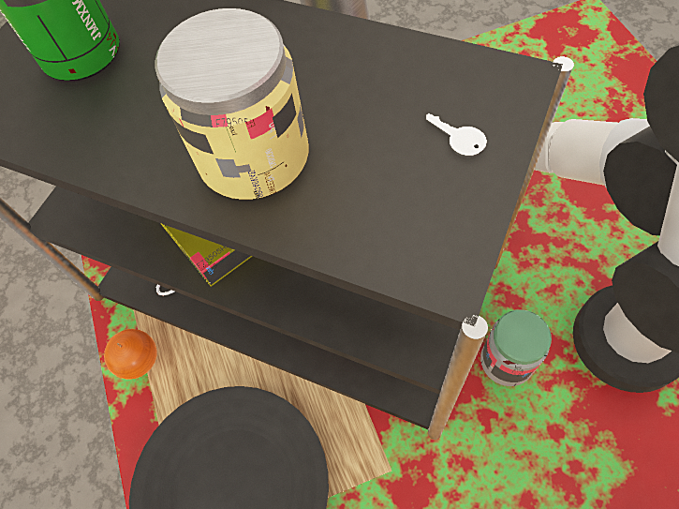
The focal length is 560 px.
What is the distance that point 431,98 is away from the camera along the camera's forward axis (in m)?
0.46

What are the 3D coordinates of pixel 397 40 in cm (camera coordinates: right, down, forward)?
(5.1, -18.8, 49.8)

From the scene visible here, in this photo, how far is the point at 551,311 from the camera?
756 mm

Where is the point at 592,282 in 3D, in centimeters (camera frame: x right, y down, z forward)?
(34.6, 3.8, 77.1)

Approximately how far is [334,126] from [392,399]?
0.38 metres

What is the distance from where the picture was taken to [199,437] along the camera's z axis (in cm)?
70.7

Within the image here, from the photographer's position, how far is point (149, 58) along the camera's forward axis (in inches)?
20.14

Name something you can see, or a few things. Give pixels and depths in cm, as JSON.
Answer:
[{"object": "key", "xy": [461, 138], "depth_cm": 43.8}, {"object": "plate", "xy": [230, 471], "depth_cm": 68.7}, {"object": "jar", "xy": [515, 347], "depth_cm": 63.2}]

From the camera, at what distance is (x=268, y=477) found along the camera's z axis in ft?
2.23

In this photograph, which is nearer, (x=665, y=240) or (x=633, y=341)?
(x=665, y=240)

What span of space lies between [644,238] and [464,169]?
1.638ft

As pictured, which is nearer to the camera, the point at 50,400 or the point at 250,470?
the point at 250,470

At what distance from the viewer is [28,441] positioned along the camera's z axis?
1.45 meters

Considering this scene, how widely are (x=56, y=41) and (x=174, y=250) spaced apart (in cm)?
23.8

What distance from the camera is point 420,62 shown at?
483 millimetres

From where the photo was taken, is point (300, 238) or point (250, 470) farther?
point (250, 470)

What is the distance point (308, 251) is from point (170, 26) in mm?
280

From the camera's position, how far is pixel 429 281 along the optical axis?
0.39 m
